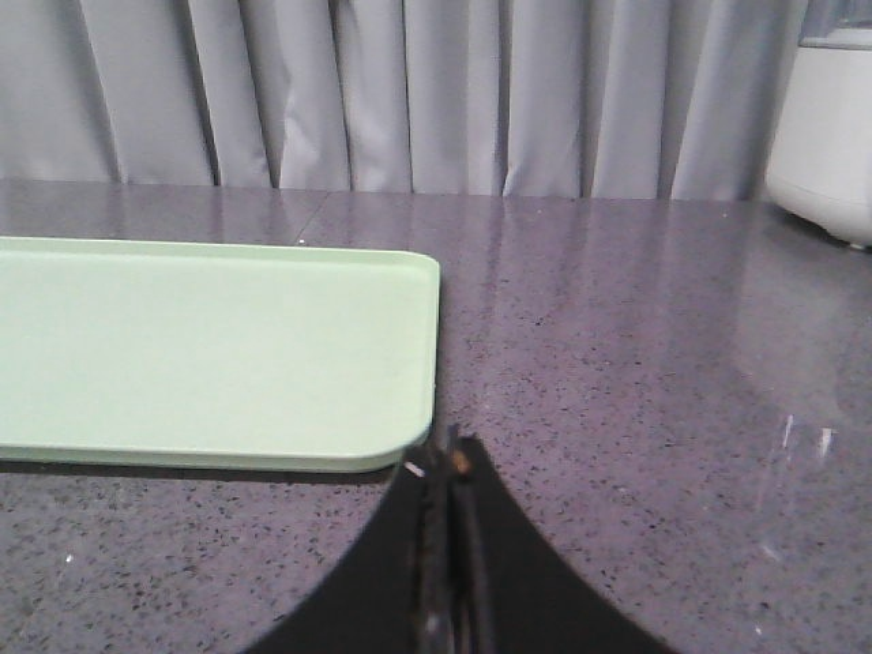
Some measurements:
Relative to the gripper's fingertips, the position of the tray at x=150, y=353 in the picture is higher.
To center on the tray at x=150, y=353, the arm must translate left.
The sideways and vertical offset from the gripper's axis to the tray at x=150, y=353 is 15.7 centimetres to the left and 7.8 centimetres down.
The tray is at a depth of 36.5 centimetres.
